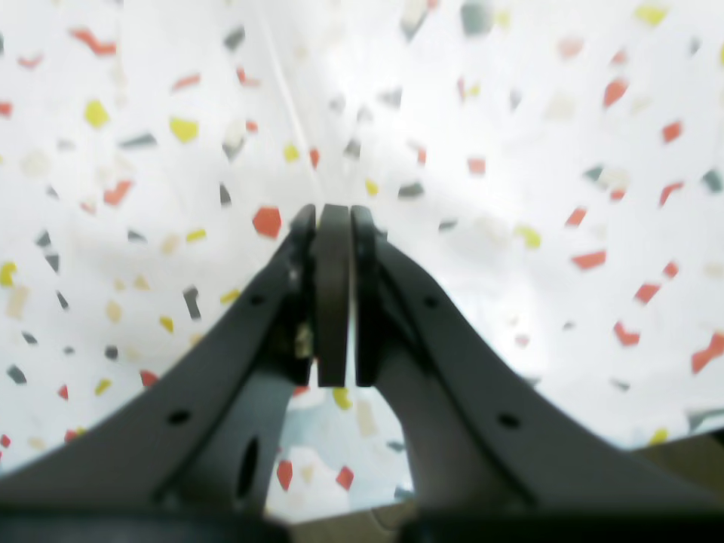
Operator: Guess how far the spot at pixel (75, 300) is from the lens.
A. 95 mm B. 331 mm C. 618 mm D. 177 mm
Robot: D
Operator: How far apart are the spot at pixel (259, 368) and the spot at pixel (75, 300) in real space, point to point?
A. 269 mm B. 473 mm C. 153 mm
Robot: C
Operator: I'd like to know which is nearer the camera: the spot at pixel (299, 268) or the spot at pixel (710, 128).
A. the spot at pixel (710, 128) B. the spot at pixel (299, 268)
Robot: B
Operator: Which sits further from the lens, the spot at pixel (259, 368) or the spot at pixel (546, 151)?
A. the spot at pixel (259, 368) B. the spot at pixel (546, 151)
Robot: B
Operator: Compute the depth of the spot at pixel (388, 351) in camera coordinates.
A. 55 mm B. 145 mm C. 90 mm
Robot: C
Operator: How far is the spot at pixel (172, 273) from where the picture was taken?
A. 559 mm B. 1001 mm C. 312 mm D. 174 mm
Robot: D
Operator: Now find how far the spot at pixel (710, 128) is from the spot at pixel (388, 351).
A. 113 mm B. 160 mm
Robot: B
